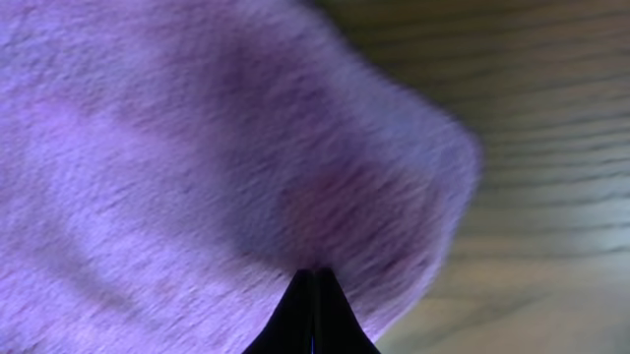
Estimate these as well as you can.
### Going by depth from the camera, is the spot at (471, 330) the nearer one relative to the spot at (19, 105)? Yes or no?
No

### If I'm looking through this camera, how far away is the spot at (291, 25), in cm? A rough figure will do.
Around 8 cm

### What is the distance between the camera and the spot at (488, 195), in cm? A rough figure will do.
Around 10 cm

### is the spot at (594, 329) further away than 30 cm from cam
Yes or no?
No

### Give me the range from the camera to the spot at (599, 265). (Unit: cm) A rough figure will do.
Around 11 cm

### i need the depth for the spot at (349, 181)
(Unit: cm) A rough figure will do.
Around 9 cm

